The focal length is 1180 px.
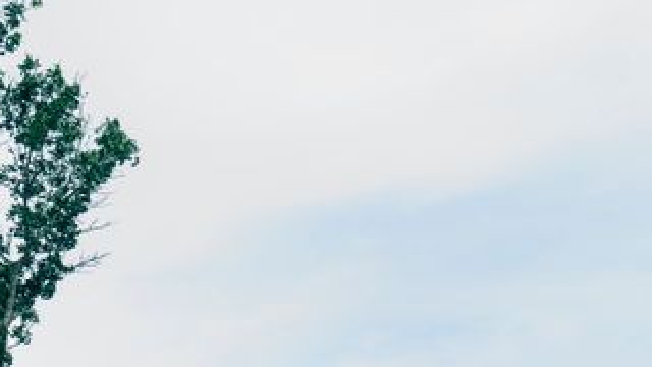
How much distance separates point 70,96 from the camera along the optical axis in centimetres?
2104

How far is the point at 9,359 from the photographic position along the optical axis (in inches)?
782

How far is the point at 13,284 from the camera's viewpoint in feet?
65.6

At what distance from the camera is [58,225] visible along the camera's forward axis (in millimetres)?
20779

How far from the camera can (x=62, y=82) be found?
21.1 meters
